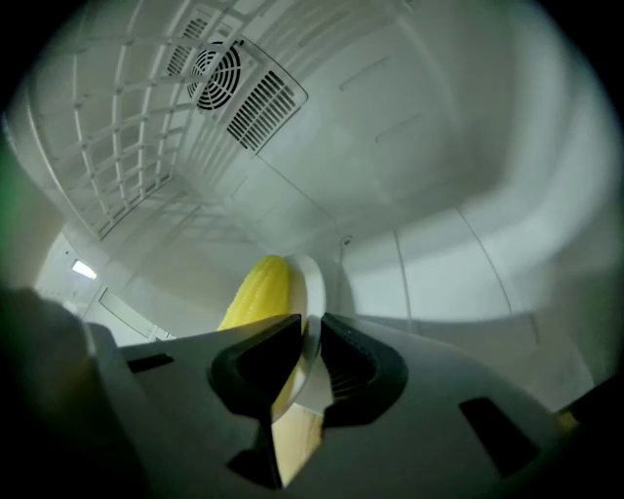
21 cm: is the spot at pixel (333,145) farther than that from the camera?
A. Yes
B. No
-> B. No
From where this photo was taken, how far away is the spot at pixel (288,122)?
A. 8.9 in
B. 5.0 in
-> B. 5.0 in
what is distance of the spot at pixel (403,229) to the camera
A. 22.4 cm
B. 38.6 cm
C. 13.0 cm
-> C. 13.0 cm
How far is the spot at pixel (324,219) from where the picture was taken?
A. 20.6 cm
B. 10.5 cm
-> A. 20.6 cm
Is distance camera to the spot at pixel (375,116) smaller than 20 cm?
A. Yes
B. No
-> A. Yes
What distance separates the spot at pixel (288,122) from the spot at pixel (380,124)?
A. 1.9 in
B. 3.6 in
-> B. 3.6 in
